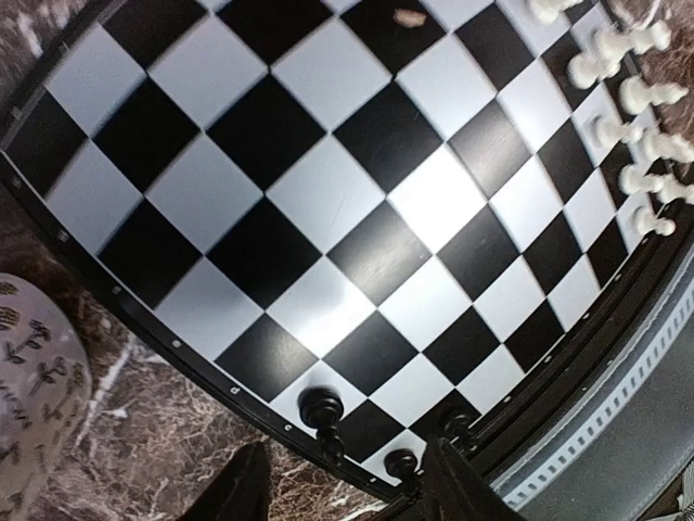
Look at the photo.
<question>What is the depth value of the spot at x=523, y=441?</question>
<answer>0.218 m</answer>
<question>Estimate the camera's range to the spot at x=267, y=61.</question>
<answer>0.115 m</answer>
<question>Need the farther of the spot at x=633, y=238 and the spot at x=72, y=317 from the camera.</question>
<answer>the spot at x=633, y=238</answer>
<question>how far away is the spot at x=63, y=234 from the camera in this shot</question>
<answer>0.117 m</answer>
<question>Estimate the distance between the camera and the spot at x=521, y=379.</question>
<answer>0.178 m</answer>
<question>Need depth of the spot at x=572, y=180 from the camera.</question>
<answer>0.150 m</answer>
